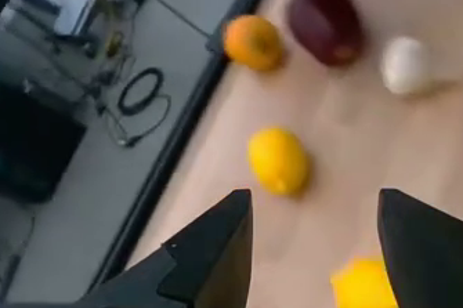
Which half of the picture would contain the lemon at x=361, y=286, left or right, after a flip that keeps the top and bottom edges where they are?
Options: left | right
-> left
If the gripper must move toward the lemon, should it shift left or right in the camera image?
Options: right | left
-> right
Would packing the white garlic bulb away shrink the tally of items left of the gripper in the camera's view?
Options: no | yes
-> no
